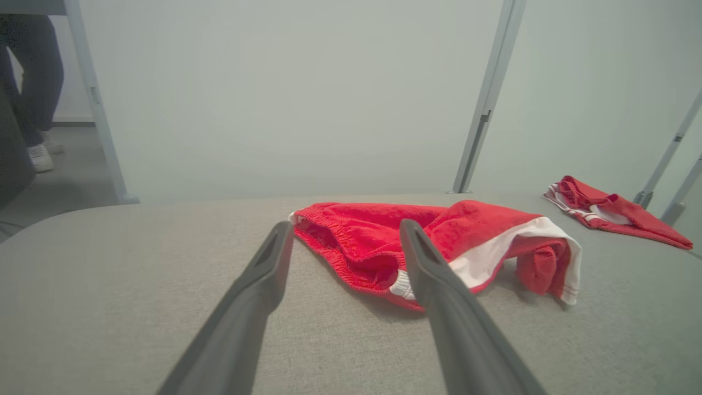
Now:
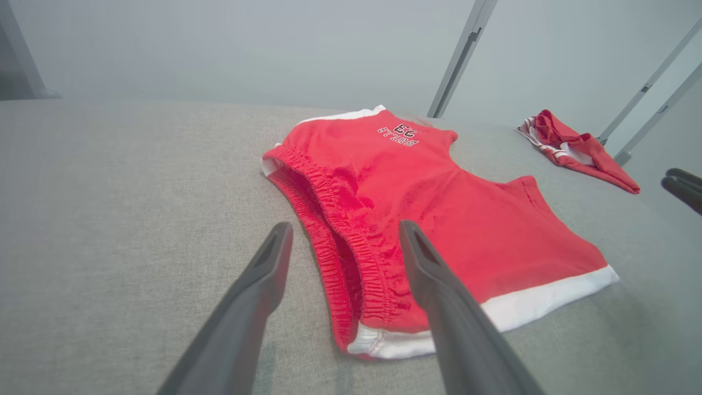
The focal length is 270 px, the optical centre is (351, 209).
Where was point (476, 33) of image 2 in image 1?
[486, 115]
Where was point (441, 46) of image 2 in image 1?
[456, 130]
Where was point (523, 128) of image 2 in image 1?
[549, 194]
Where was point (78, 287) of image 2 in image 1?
[146, 360]
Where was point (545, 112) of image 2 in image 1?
[567, 177]
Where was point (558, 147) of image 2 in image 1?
[588, 210]
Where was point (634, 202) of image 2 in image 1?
[686, 259]
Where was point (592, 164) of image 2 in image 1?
[630, 224]
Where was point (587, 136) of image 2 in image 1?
[614, 196]
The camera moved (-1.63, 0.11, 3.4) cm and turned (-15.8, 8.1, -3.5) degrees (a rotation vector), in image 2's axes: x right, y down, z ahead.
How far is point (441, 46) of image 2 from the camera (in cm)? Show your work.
Match in image 1: (456, 130)
Lens distortion: small
Corrected for the turn = (456, 130) rotated by (15.8, -8.1, 3.5) degrees = (431, 52)
Shift in x = 431 - 441 = -10 px
Pixels from centre = 431 - 351 = 80 px
Depth = (focal length * move right - pixels from centre * move ahead) / shift = (270 * (-1.63) - 80 * 3.4) / (-10) = (-440.1 - 272) / (-10) = -712.1 / (-10) = 71.2 cm
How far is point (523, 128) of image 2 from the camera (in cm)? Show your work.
Match in image 1: (549, 194)
Lens distortion: small
Corrected for the turn = (549, 194) rotated by (15.8, -8.1, 3.5) degrees = (506, 132)
Shift in x = 506 - 523 = -17 px
Pixels from centre = 506 - 351 = 155 px
Depth = (focal length * move right - pixels from centre * move ahead) / shift = (270 * (-1.63) - 155 * 3.4) / (-17) = (-440.1 - 527) / (-17) = -967.1 / (-17) = 56.9 cm
